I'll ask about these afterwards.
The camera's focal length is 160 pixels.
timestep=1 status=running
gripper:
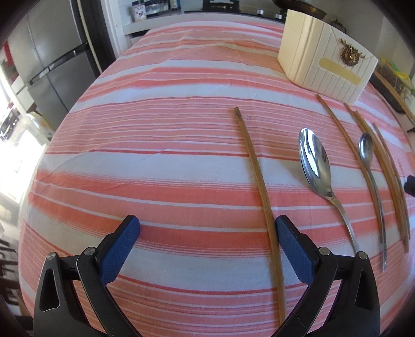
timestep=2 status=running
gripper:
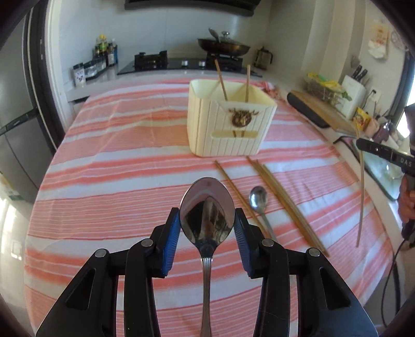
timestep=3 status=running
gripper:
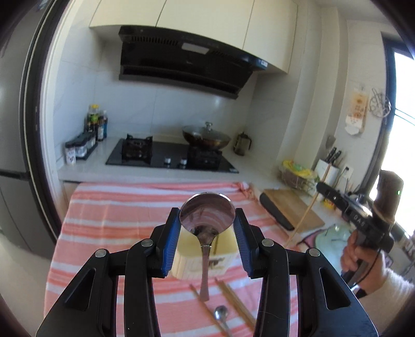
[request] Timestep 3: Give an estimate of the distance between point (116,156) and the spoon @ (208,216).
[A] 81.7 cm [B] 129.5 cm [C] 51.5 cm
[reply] A
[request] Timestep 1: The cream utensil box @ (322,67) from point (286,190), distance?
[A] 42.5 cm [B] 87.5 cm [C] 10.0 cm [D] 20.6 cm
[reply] D
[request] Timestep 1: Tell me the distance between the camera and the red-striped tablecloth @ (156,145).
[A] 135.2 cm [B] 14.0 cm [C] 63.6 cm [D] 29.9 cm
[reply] B
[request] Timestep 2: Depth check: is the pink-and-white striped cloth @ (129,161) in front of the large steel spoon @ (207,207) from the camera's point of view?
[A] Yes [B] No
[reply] B
